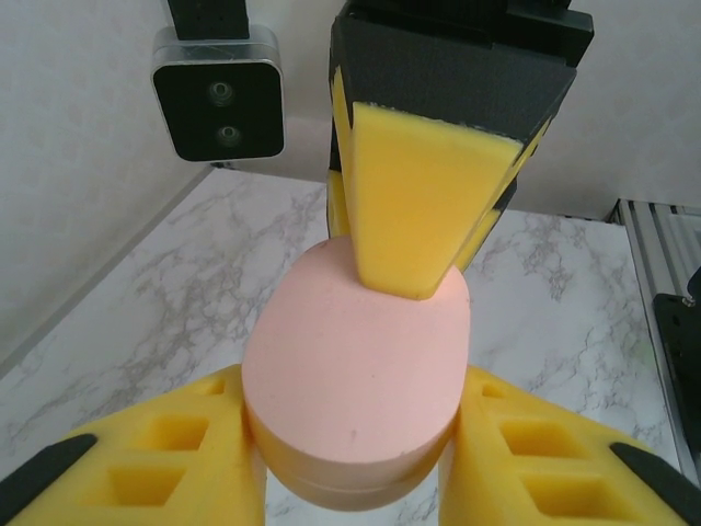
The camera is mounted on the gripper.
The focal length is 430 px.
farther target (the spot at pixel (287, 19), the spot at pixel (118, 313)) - The spot at pixel (287, 19)
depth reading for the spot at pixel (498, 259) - 59.3cm
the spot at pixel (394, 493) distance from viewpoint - 7.1cm
